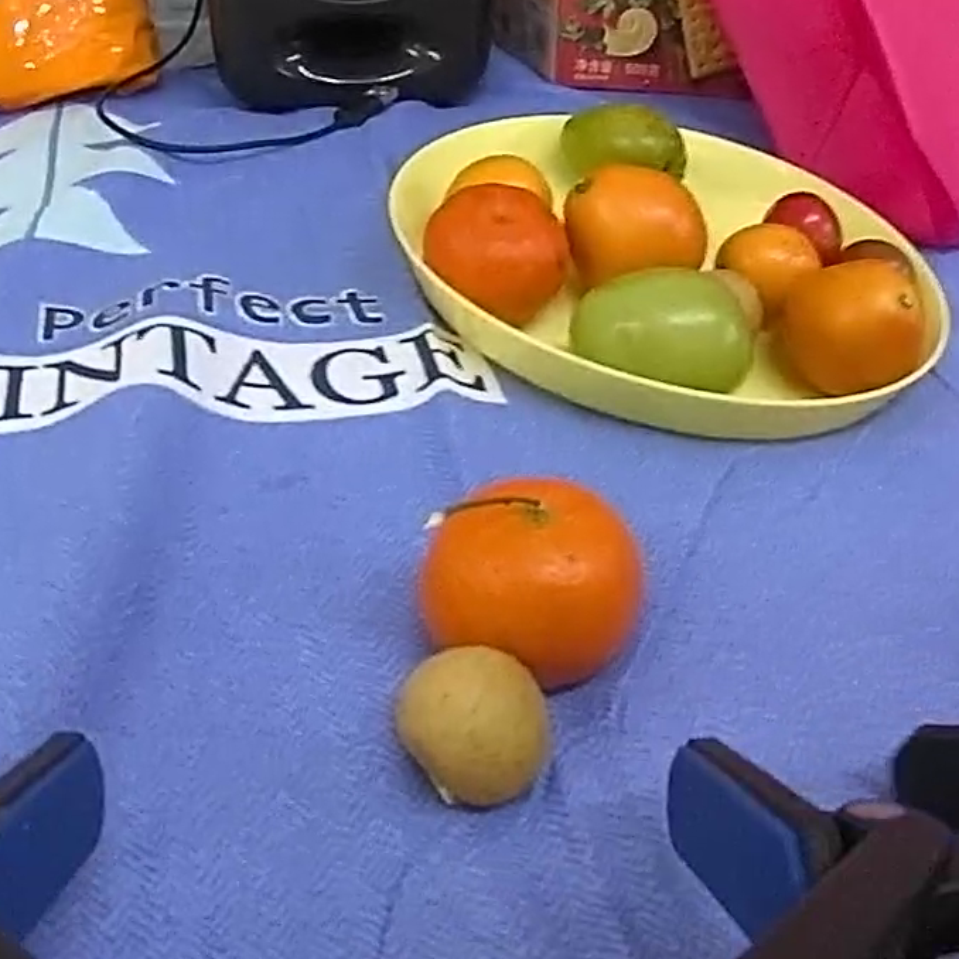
With the gripper at the image centre, which of its sides is less likely to bump the yellow plate at [628, 399], right or left?
Options: right | left
-> left
Suppose the image is cut in two down the middle and only the right piece is saved. Is the part of the yellow plate at [628, 399] in the saved piece?
Options: yes | no
-> yes
